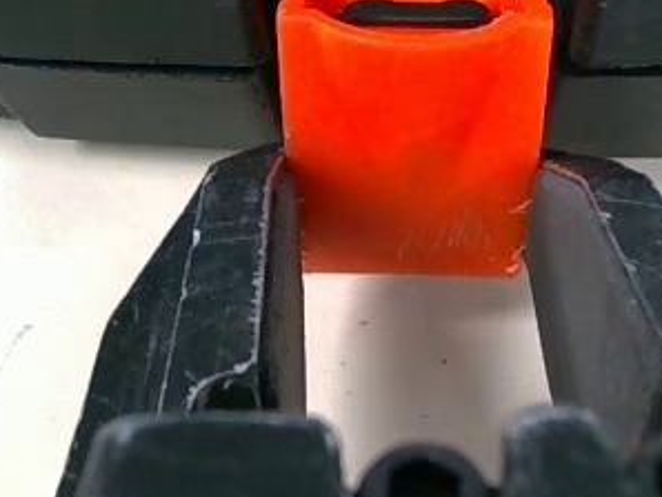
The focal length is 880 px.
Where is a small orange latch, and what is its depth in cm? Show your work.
Location: (414, 80)
Edge pixels: (285, 119), (542, 126)
Apparent size = √((542 - 285)² + (126 - 119)²) = 257 px
Actual size ≈ 2.9 cm
Distance from the camera = focal length × actual size / apparent size = 880 × 2.9 / 257 = 9.9 cm
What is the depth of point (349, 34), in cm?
9.2
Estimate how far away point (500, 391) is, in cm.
10.5
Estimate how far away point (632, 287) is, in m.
0.07
